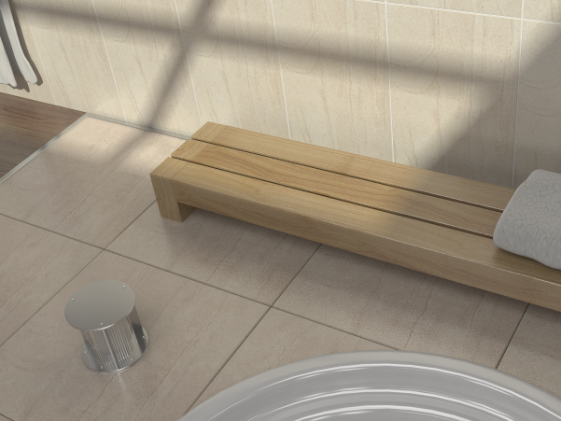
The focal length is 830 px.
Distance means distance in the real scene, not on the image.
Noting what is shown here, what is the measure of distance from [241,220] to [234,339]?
1.35 ft

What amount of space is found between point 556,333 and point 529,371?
0.39 ft

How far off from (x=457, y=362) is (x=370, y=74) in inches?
28.4

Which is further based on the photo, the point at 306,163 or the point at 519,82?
the point at 306,163

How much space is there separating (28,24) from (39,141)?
1.18ft

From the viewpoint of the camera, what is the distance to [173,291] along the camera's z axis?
1.92m

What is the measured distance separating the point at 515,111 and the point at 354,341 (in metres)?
0.61

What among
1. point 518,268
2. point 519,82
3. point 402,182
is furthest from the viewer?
point 402,182

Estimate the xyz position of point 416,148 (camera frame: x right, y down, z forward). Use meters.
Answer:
(0.33, -0.15, 2.03)

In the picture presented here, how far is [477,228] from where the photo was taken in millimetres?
1752

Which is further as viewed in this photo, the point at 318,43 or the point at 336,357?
the point at 318,43

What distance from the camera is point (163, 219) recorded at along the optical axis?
2.14m

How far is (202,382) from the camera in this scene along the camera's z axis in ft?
5.55

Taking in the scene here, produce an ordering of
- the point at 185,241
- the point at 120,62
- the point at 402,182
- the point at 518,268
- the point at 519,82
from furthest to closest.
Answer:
the point at 120,62 → the point at 185,241 → the point at 402,182 → the point at 519,82 → the point at 518,268

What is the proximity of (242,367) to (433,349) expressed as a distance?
1.29 ft

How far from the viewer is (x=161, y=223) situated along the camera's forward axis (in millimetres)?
2132

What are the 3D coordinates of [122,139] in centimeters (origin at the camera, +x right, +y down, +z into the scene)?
(-48, -21, 249)

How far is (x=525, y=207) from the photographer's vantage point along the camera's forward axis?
5.45ft

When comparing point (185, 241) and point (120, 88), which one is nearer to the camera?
point (185, 241)

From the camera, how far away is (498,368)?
5.34ft

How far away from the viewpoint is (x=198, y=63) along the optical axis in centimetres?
225

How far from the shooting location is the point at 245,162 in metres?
2.06

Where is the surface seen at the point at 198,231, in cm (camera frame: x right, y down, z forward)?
(-21, 5, 209)
